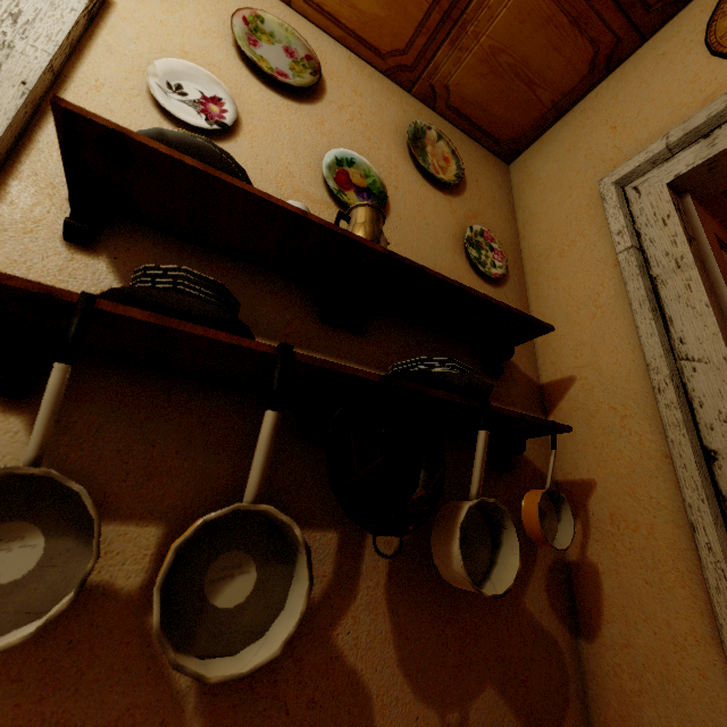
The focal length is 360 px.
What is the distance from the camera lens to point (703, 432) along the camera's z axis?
3.86ft

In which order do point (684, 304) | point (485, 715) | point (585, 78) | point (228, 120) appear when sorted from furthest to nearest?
point (585, 78), point (684, 304), point (228, 120), point (485, 715)

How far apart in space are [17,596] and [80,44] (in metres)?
1.42

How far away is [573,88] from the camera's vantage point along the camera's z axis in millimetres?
1884

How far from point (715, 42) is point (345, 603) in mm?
2418

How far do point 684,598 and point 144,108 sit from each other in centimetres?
224

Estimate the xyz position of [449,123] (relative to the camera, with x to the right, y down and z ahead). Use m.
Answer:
(0.49, -1.37, 2.07)

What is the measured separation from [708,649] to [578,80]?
241 centimetres

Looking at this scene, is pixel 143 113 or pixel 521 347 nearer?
pixel 143 113

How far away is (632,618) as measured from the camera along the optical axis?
122 cm

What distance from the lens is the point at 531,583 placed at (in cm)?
131

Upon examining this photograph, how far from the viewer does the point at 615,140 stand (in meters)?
1.71

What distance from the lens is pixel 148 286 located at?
0.74 metres

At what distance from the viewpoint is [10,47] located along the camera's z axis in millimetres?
954

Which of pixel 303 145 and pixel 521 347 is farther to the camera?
pixel 521 347

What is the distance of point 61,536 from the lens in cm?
60

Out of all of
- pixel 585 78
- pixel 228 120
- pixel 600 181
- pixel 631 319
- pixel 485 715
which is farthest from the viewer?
pixel 585 78

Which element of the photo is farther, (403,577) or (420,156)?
(420,156)

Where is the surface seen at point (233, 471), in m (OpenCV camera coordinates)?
(-0.33, 0.27, 0.92)

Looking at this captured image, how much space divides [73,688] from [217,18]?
2.04 metres

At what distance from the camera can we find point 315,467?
1033mm

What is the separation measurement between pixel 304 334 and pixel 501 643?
118 cm

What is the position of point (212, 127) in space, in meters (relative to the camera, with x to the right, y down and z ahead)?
(-0.49, -0.76, 1.18)
